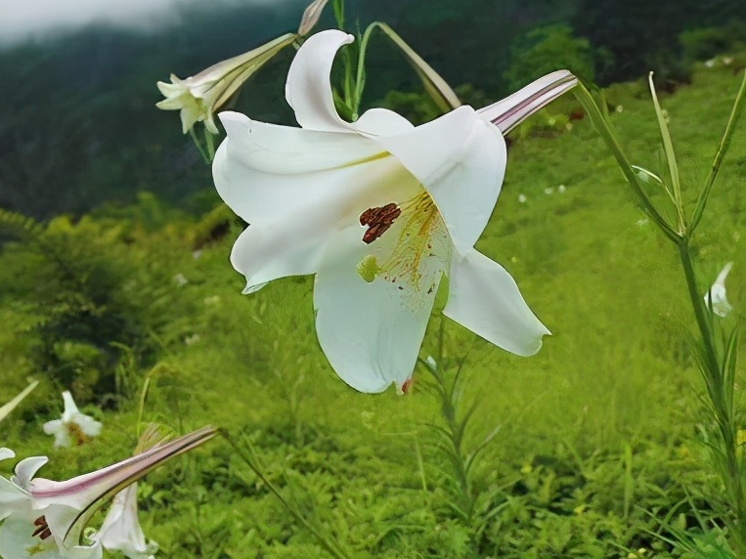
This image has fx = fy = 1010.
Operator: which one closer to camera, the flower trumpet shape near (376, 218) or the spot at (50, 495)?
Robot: the flower trumpet shape near (376, 218)
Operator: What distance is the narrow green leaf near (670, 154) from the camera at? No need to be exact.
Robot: roughly 380 mm
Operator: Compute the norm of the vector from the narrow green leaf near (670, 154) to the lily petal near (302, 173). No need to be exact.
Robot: roughly 147 mm
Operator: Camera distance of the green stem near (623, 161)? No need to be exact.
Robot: roughly 356 mm
